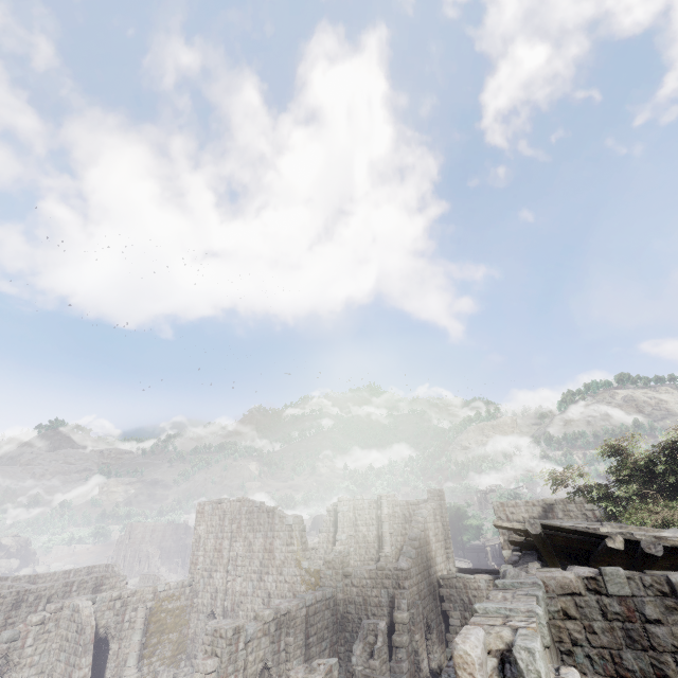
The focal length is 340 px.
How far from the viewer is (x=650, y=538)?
7.12 m

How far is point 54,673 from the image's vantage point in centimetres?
1991

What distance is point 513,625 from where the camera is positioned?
150 inches

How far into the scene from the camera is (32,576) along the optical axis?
3039 centimetres

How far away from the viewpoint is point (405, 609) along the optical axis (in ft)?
65.1

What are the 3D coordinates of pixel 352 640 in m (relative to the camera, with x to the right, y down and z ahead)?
(0.83, 18.98, 21.34)

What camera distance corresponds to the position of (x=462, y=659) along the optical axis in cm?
320

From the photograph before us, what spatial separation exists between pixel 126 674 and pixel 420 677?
1965cm

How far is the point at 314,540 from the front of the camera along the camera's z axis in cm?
5362

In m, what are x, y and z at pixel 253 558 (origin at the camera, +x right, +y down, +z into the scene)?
(-6.84, 17.63, 27.19)

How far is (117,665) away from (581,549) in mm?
30223

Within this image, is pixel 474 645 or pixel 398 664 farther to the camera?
pixel 398 664

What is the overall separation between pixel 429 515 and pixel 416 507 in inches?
157

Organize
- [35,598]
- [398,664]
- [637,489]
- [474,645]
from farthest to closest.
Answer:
1. [35,598]
2. [637,489]
3. [398,664]
4. [474,645]

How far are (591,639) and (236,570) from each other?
27380mm

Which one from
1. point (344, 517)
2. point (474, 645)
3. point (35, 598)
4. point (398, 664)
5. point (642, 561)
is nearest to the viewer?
point (474, 645)

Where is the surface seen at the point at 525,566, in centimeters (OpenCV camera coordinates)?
(486, 591, 882)

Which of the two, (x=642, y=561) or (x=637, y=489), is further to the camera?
(x=637, y=489)

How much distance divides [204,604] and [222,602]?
2.15 metres

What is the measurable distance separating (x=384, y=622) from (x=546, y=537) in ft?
40.0

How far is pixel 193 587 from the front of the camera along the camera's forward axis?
2870 centimetres

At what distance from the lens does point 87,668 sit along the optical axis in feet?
63.3

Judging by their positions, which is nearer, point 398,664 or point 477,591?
point 398,664
